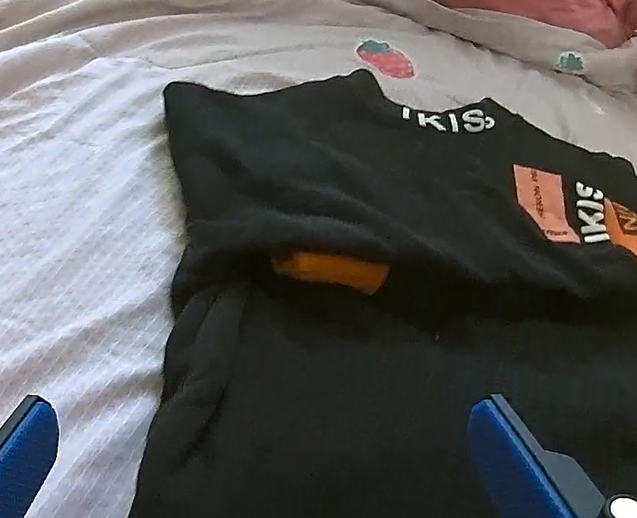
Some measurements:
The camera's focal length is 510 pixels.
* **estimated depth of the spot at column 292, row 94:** 0.34 m
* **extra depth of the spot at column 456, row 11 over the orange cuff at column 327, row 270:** 0.30 m
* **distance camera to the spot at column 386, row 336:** 0.22 m
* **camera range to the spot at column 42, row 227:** 0.22 m
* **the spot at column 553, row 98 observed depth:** 0.49 m
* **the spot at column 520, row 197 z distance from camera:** 0.33 m
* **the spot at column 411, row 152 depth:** 0.34 m
